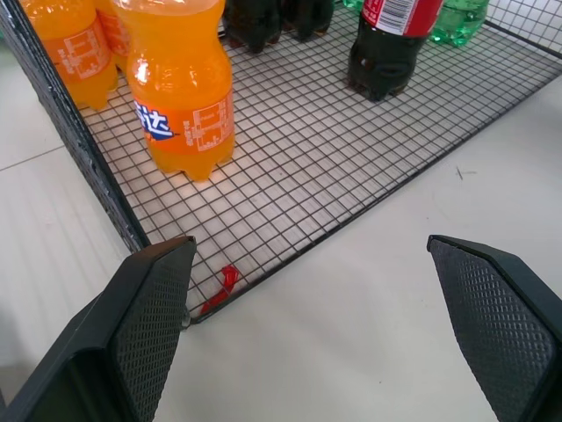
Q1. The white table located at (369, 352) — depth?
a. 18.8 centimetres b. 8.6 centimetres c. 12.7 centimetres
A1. a

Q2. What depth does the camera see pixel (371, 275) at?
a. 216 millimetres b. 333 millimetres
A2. a

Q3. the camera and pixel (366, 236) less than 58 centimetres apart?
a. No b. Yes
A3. b

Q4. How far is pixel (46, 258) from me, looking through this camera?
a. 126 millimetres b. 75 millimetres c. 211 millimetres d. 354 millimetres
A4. c

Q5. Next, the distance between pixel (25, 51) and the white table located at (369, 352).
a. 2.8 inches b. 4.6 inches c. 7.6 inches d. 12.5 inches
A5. c

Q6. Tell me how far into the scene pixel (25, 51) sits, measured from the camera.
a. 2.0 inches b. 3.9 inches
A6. b

